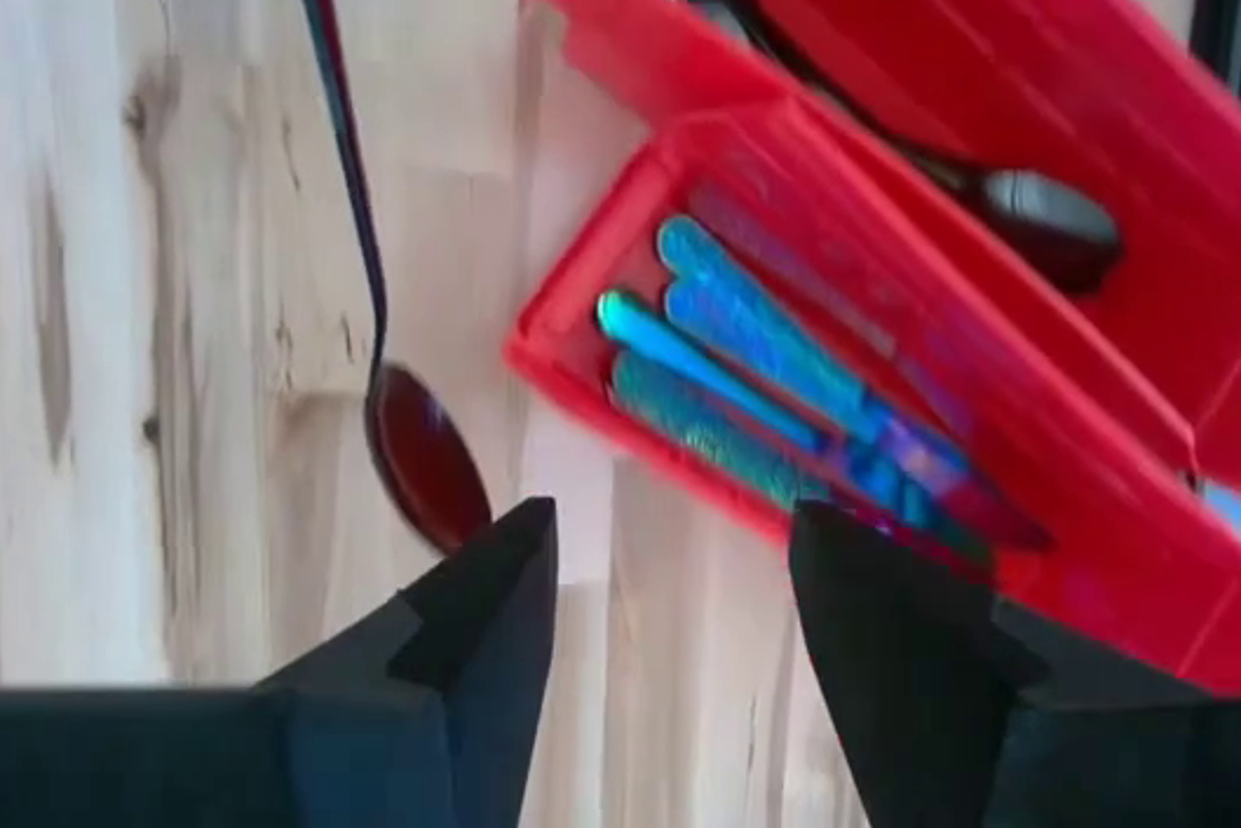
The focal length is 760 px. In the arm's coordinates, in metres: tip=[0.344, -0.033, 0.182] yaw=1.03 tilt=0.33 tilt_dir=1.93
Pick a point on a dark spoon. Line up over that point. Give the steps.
Dark spoon: pixel (421, 456)
Where the gripper would land: (532, 399)
Gap right in the picture: about -0.044 m
Gap up in the picture: about -0.020 m
Picture right, in the arm's axes = (cos(yaw), sin(yaw)) = (cos(1.03), sin(1.03)) = (0.515, 0.857)
Picture up, in the arm's axes = (-sin(yaw), cos(yaw)) = (-0.857, 0.515)
Move = gap right * picture right + gap up * picture up = -0.044 * (0.515, 0.857) + (-0.020) * (-0.857, 0.515) = (-0.006, -0.048) m
Target = tip + move = (0.344, -0.033) + (-0.006, -0.048) = (0.338, -0.081) m
Length of the move = sqrt((-0.006)^2 + (-0.048)^2) = 0.048 m
Lined up already (within 0.02 m)? 0.048 >= 0.02, so no
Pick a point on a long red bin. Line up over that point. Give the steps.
Long red bin: pixel (1131, 385)
Where the gripper would land: (532, 399)
Gap right in the picture: about 0.190 m
Gap up in the picture: about 0.009 m
Picture right, in the arm's axes = (cos(yaw), sin(yaw)) = (cos(1.03), sin(1.03)) = (0.515, 0.857)
Picture up, in the arm's axes = (-sin(yaw), cos(yaw)) = (-0.857, 0.515)
Move = gap right * picture right + gap up * picture up = 0.190 * (0.515, 0.857) + 0.009 * (-0.857, 0.515) = (0.090, 0.167) m
Target = tip + move = (0.344, -0.033) + (0.090, 0.167) = (0.434, 0.134) m
Length of the move = sqrt(0.090^2 + 0.167^2) = 0.190 m
Lined up already (within 0.02 m)? 0.190 >= 0.02, so no
